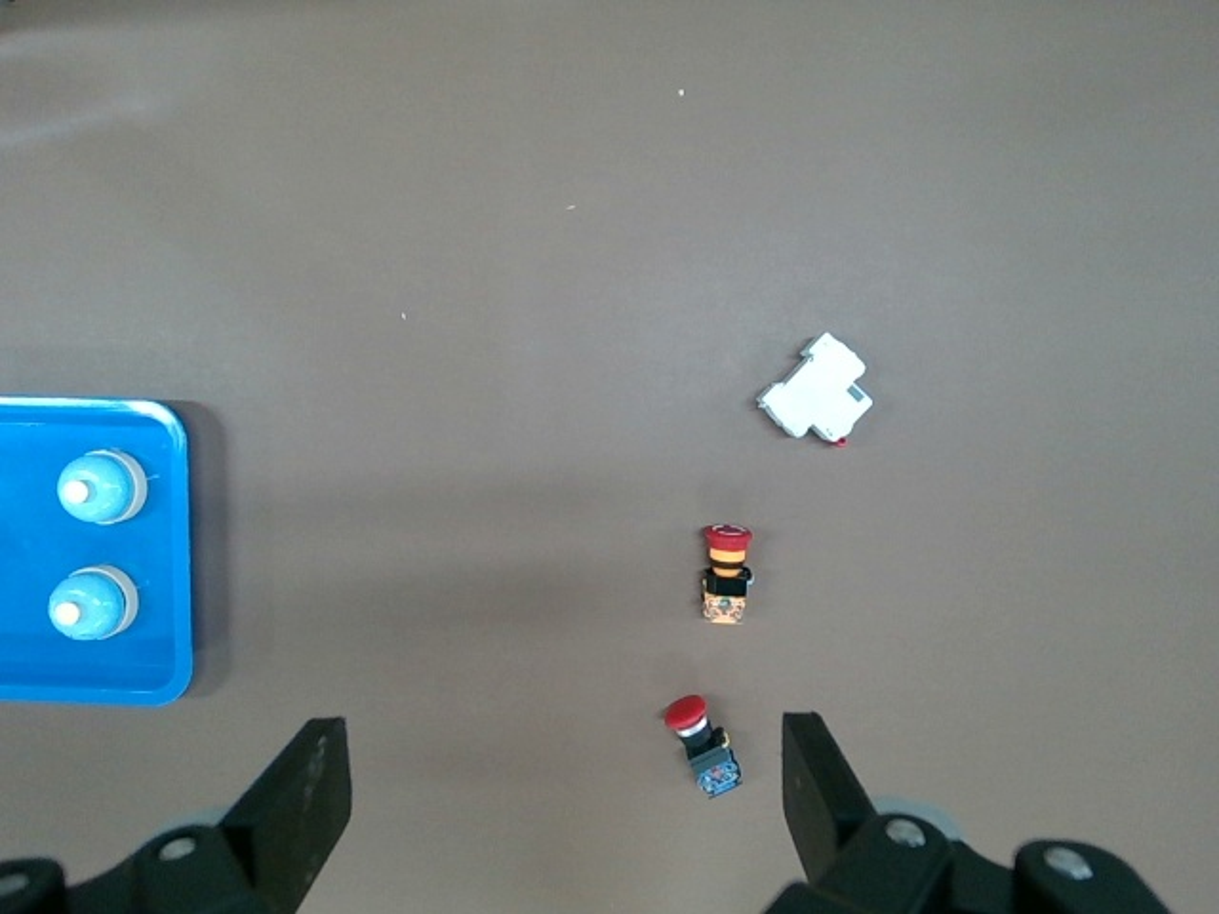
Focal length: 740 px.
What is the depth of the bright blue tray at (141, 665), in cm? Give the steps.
True size: about 25.9 cm
Opposite edges: (96, 400), (96, 701)
Apparent size = 701 - 400 = 301 px
Distance = focal length * true size / apparent size = 740 * 25.9 / 301 = 63.7 cm
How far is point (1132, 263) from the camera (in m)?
0.590
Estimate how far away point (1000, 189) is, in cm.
59.0
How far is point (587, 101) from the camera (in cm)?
60.0
